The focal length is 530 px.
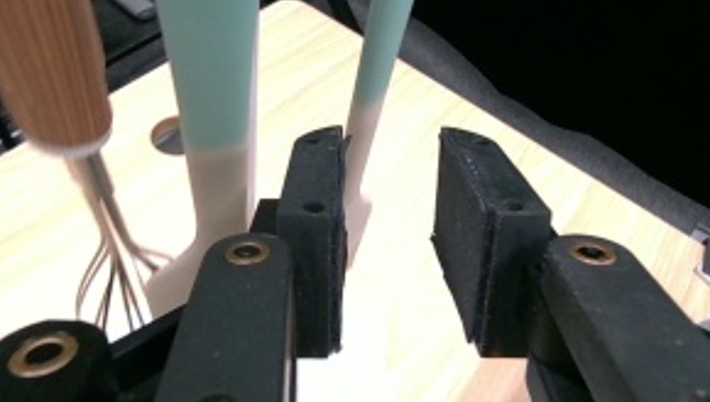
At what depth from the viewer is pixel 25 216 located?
1.387ft

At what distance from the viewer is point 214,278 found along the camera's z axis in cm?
6.9

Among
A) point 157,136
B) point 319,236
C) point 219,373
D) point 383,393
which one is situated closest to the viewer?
point 219,373

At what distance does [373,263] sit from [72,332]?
0.390m

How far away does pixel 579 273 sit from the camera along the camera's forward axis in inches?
2.86

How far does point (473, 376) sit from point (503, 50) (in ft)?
2.853

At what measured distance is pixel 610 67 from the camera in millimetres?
1001

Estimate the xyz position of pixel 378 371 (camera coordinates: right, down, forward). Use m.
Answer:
(0.016, 0.120, 0.382)

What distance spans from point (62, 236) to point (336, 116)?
0.269 m

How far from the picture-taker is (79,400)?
0.177 ft

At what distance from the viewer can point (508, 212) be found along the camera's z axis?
8.3 centimetres

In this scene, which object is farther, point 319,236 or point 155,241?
point 155,241

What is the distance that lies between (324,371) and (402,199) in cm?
17.7

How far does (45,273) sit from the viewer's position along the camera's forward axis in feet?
1.306

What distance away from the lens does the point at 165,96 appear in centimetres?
52.1

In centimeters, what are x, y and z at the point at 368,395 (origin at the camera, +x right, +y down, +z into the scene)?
(0.9, 13.4, 37.2)

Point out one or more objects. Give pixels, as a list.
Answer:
- slim teal utensil [395,1]
- whisk [3,15]

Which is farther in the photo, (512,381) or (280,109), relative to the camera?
(280,109)
